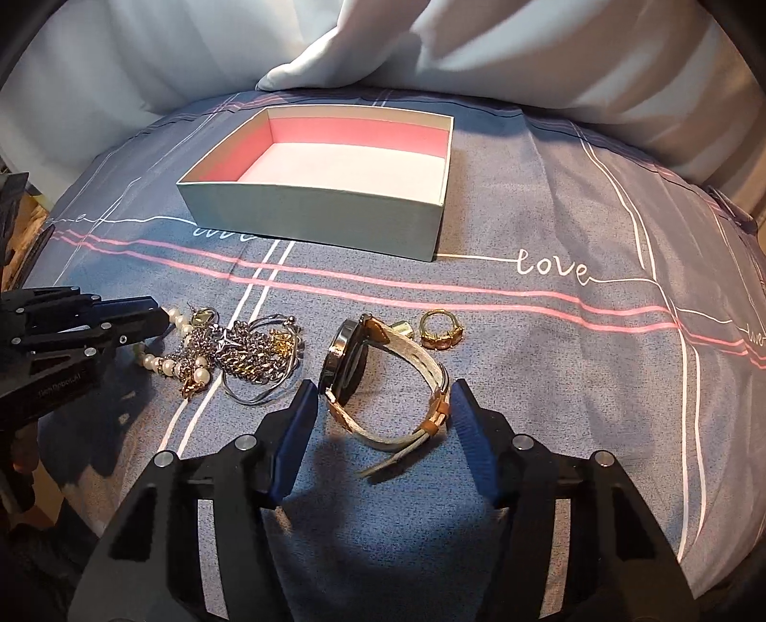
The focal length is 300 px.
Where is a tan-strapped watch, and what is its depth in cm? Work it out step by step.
Position in the image: (344, 361)
Edge pixels: (329, 411), (435, 361)
Apparent size = sqrt((435 - 329)**2 + (411 - 361)**2) = 117 px
Real size ~ 5.3 cm
Depth = focal length * real size / apparent size = 300 * 5.3 / 117 = 13.6 cm
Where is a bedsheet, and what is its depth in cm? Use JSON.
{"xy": [604, 290], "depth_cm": 16.9}
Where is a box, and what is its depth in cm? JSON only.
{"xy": [333, 173], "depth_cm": 24.8}
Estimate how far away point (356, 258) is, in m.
0.192
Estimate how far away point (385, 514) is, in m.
0.106
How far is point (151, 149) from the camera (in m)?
0.340
